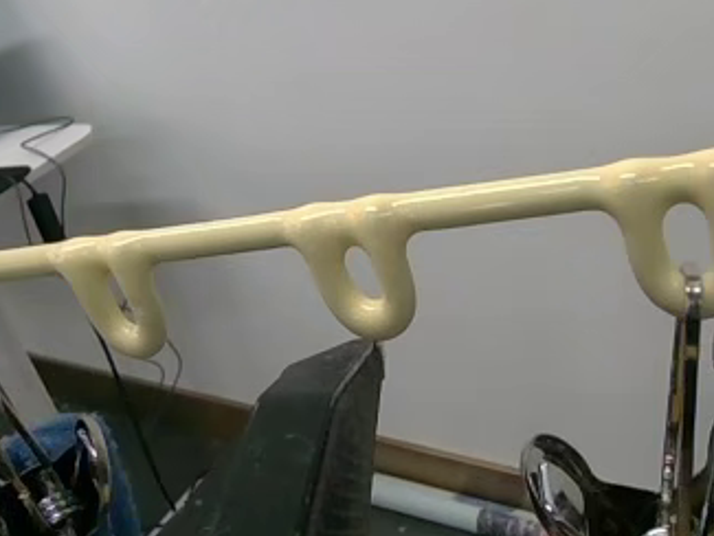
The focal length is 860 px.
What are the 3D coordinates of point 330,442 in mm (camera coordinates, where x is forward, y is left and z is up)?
(76, 2, -15)

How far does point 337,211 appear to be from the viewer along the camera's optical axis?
4.52 inches

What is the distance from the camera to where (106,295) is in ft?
0.420

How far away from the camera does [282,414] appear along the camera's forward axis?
0.080m

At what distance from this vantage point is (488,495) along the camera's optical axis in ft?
3.801

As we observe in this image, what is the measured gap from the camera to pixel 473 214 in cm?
10.8

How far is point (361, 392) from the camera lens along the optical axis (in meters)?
0.088

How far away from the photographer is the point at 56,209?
103.7cm

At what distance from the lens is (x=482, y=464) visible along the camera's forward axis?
3.697 feet

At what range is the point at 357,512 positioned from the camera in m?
0.081

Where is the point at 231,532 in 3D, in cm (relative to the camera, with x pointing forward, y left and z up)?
(6.7, 0.9, -2.0)
